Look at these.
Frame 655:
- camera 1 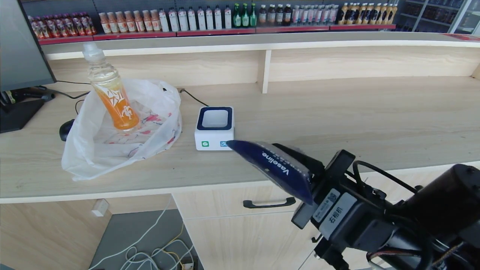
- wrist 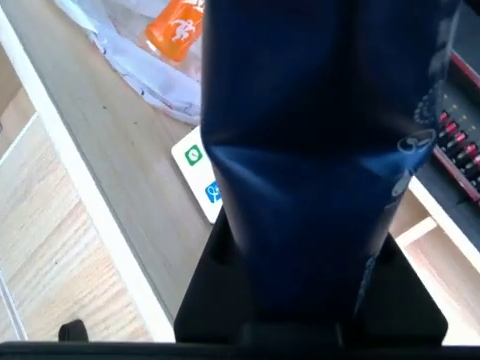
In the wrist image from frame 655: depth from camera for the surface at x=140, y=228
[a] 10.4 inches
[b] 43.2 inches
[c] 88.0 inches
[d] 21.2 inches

a

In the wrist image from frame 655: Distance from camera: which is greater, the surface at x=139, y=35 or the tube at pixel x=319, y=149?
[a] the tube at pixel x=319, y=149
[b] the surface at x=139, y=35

b

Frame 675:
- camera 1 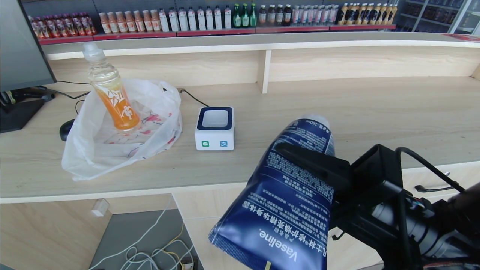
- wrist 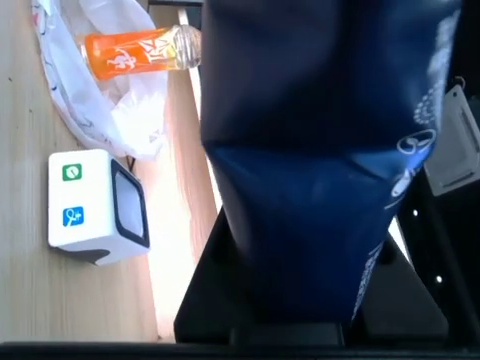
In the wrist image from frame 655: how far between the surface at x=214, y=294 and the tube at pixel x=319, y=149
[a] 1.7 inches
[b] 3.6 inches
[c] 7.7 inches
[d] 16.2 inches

a

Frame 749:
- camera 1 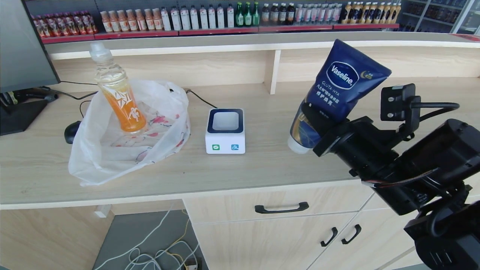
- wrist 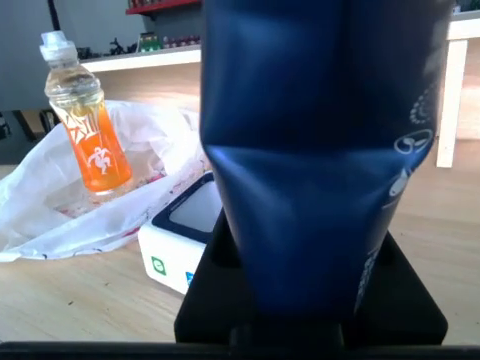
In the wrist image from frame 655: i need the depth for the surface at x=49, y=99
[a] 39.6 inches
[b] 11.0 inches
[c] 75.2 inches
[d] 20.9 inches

b

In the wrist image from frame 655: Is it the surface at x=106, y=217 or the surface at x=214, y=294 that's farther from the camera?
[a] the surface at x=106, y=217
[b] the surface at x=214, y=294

a

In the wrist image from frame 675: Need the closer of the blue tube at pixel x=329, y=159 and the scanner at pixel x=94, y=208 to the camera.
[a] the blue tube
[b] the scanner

a

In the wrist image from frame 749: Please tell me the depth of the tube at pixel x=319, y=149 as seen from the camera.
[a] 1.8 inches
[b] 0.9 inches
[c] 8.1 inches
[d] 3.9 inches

a

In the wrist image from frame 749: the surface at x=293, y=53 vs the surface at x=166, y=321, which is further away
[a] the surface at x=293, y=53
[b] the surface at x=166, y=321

b

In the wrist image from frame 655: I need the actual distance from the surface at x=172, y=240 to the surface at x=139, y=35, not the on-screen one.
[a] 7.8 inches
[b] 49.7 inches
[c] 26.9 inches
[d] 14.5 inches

d

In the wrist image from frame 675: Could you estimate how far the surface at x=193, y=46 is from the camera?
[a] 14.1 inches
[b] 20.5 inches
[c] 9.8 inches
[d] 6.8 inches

b

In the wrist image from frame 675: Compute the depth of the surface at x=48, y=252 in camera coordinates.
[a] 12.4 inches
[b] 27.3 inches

a

